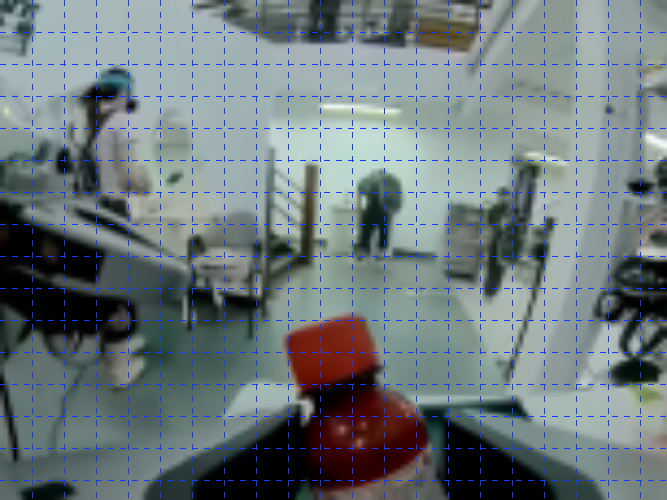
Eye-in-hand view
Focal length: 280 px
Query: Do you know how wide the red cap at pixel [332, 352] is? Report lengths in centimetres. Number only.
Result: 2.8
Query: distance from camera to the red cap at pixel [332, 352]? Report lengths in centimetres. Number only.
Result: 8.6
